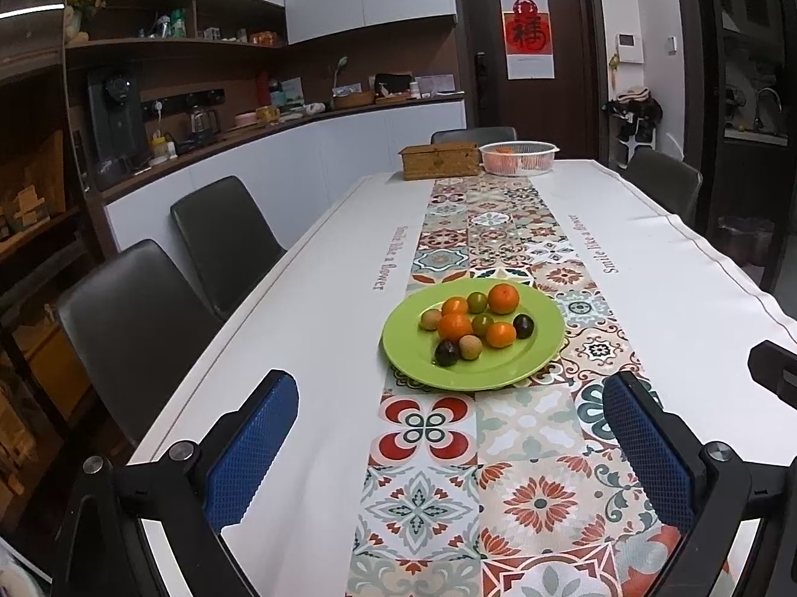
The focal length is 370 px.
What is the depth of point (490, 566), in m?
0.20
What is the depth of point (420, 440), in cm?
32.2
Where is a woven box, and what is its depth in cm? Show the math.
Pixel: (432, 161)
Endpoints: (403, 163), (477, 157)
Span in pixels = √((477 − 403)² + (163 − 157)²) = 74 px
Real span ≈ 24.5 cm
Depth = focal length × real span ÷ span in pixels = 370 × 24.5 ÷ 74 = 122.5 cm
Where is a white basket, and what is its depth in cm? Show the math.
Pixel: (506, 158)
Endpoints: (481, 158), (553, 158)
Span in pixels = 553 − 481 = 72 px
Real span ≈ 23.8 cm
Depth = focal length × real span ÷ span in pixels = 370 × 23.8 ÷ 72 = 122.3 cm
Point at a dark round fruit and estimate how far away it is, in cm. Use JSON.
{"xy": [522, 322], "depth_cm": 43.3}
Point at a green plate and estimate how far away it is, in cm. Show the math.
Pixel: (409, 346)
Endpoints: (382, 335), (564, 335)
Span in pixels = 564 − 382 = 182 px
Real span ≈ 21.7 cm
Depth = focal length × real span ÷ span in pixels = 370 × 21.7 ÷ 182 = 44.1 cm
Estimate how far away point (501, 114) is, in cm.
242.2
